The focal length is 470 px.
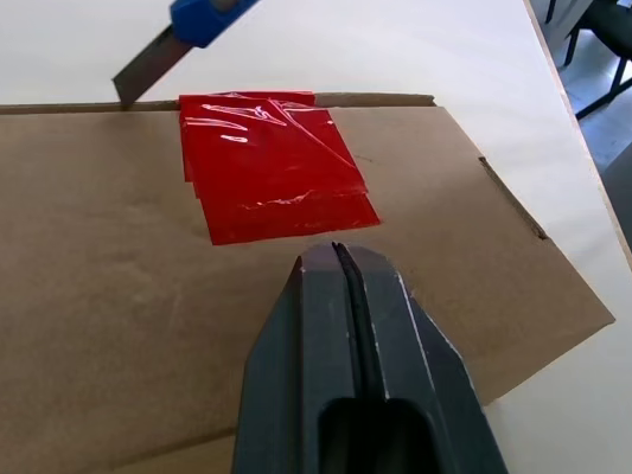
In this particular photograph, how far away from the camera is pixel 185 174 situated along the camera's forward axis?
0.421 feet

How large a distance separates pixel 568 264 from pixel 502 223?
22mm

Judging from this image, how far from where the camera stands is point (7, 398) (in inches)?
3.22

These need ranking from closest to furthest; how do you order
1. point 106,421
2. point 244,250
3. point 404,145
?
point 106,421 < point 244,250 < point 404,145

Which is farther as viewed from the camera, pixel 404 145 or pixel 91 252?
pixel 404 145

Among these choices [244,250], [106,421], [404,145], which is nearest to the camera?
[106,421]

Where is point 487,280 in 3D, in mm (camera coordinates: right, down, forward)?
(47, 12, 128)

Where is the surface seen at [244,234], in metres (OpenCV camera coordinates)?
(-0.018, -0.001, 0.119)

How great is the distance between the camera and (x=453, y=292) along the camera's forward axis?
0.406 ft

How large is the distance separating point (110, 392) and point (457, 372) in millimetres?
63

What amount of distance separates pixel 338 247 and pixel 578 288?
0.08m

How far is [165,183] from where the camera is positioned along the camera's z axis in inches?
4.92

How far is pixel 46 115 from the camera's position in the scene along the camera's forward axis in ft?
0.45

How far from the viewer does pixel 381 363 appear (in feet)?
0.20

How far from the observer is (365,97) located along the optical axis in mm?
176

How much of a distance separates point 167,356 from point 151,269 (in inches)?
0.88

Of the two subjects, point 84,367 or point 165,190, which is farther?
point 165,190

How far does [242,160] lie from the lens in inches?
5.37

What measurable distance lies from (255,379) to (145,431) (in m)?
0.04

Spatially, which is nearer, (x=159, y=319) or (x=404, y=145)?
(x=159, y=319)

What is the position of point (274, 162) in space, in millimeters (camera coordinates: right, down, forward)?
(-12, -22, 139)

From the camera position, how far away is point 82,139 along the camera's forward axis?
13.1 cm

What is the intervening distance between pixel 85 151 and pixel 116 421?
0.08m
